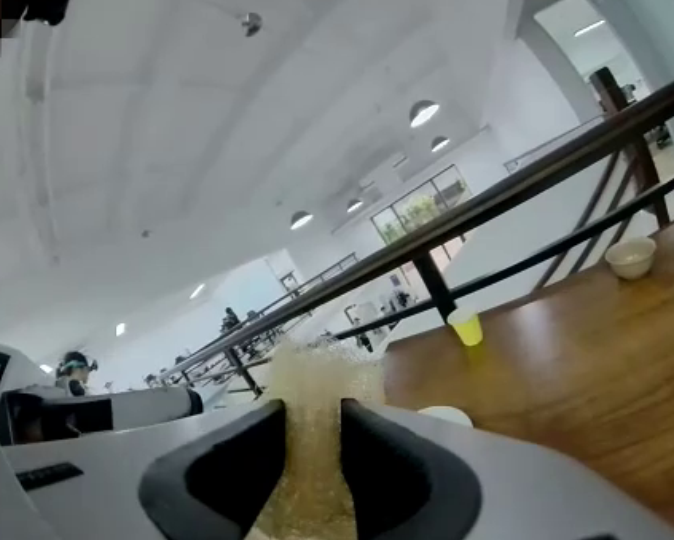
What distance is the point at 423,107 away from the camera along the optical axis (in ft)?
11.75

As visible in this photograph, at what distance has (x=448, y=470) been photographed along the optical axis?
47mm

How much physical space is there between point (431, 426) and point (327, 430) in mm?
49

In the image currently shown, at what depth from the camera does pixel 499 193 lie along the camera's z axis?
1.998 ft

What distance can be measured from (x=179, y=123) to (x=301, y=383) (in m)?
3.89

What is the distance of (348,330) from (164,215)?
4.34 metres

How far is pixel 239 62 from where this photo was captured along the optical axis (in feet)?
7.98

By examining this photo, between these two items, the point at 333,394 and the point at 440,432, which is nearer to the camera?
the point at 440,432

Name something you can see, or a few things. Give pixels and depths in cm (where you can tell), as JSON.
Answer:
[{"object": "sponge", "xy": [317, 375], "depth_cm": 10.6}, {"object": "plate", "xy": [442, 414]}]

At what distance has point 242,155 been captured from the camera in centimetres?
381.1

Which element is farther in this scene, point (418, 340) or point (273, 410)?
point (418, 340)

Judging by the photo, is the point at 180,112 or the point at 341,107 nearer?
the point at 180,112

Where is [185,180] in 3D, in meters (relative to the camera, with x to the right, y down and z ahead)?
(-2.502, -1.538, 3.480)

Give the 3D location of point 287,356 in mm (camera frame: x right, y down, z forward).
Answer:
(-23, 41, 110)

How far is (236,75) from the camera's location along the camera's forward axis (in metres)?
2.57

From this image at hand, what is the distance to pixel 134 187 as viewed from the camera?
9.486 ft

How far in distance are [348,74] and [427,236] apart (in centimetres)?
414.5

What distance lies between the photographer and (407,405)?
1.588ft
